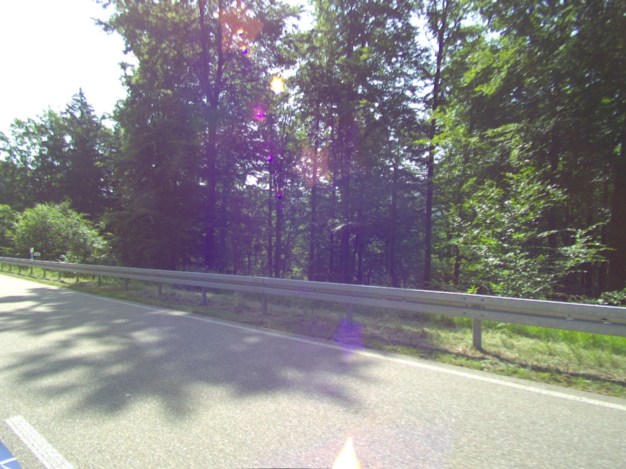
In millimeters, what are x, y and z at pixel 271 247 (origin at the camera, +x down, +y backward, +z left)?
(1654, -49357, 5286)

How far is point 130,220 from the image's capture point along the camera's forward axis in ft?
86.9

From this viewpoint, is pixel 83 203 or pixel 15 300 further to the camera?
pixel 83 203

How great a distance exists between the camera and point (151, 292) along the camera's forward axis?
1065cm

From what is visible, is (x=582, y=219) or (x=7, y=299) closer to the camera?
(x=7, y=299)

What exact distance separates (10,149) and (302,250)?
166ft

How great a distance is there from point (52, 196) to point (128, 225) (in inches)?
1461

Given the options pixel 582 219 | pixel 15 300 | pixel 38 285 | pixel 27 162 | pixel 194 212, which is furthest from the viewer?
pixel 27 162

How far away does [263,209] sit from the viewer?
52.6m

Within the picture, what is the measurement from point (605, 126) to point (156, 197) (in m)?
25.9

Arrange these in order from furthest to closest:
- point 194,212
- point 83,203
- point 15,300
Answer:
point 83,203 → point 194,212 → point 15,300

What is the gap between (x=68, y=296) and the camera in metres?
11.0

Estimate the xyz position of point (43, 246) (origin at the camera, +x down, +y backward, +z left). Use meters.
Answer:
(1.12, -36.11, 26.14)

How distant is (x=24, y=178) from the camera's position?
58674mm

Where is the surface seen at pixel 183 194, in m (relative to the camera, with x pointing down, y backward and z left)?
(-3.05, -29.71, 10.07)

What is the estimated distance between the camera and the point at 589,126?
1289 centimetres

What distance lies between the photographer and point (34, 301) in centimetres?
986

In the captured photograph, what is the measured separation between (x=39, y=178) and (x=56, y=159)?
13.7 metres

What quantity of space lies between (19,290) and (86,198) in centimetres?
5161

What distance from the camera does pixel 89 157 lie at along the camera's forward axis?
192 feet

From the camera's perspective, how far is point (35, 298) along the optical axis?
34.1 ft

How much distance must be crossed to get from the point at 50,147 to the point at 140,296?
214ft
